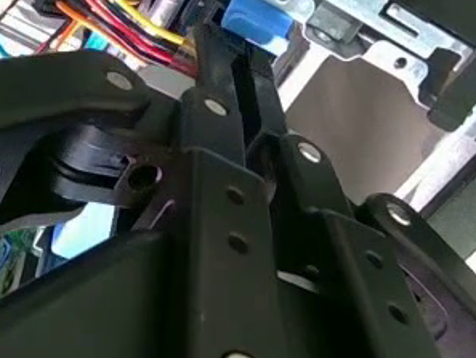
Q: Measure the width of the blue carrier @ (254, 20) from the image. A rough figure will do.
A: roughly 1 cm
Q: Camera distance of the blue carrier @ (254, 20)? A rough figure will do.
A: It's 15 cm away.
